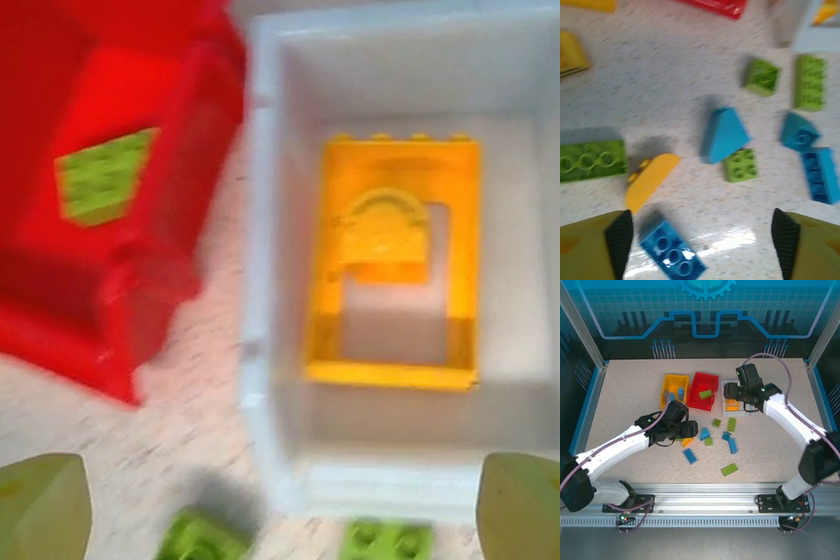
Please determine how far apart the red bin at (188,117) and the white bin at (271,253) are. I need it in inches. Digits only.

2.5

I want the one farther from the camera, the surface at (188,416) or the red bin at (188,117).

surface at (188,416)

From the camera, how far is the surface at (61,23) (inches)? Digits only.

12.5

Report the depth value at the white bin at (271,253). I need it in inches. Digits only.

8.8

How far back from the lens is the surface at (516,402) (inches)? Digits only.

10.6

